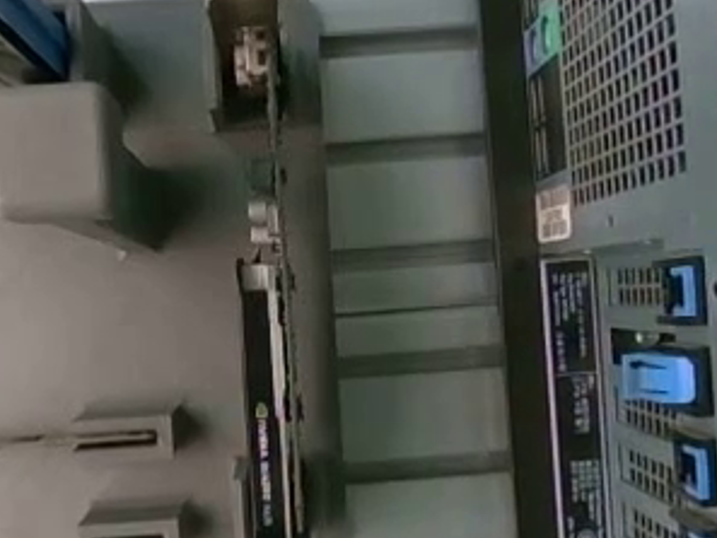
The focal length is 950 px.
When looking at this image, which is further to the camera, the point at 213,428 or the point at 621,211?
the point at 213,428

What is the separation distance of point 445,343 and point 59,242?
0.147 m

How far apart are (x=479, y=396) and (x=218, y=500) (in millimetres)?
104

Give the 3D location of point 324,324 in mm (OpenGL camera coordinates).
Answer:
(-13, -21, -350)

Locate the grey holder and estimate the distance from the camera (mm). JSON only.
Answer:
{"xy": [22, 295], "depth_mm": 340}

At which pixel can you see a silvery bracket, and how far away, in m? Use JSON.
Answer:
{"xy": [245, 39], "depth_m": 0.271}

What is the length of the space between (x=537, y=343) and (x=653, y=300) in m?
0.057

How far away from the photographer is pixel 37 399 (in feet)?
1.113

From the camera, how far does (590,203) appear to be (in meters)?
0.287

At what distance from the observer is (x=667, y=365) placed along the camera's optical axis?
0.728 feet

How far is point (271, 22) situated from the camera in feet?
0.873

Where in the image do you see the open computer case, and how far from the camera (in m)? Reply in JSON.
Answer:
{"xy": [624, 15], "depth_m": 0.249}

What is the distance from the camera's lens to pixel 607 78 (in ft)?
0.874

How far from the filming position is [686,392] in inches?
8.53

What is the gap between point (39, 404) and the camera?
0.339 meters

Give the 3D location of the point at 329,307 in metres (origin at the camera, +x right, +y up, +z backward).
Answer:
(-0.011, -0.014, -0.350)

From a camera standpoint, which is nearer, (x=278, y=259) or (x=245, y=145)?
(x=278, y=259)

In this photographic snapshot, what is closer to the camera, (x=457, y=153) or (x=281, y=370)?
(x=281, y=370)

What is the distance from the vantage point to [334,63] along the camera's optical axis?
357mm

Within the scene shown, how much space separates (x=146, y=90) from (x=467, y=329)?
14.7 cm

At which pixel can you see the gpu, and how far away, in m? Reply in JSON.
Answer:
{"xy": [269, 360], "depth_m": 0.271}
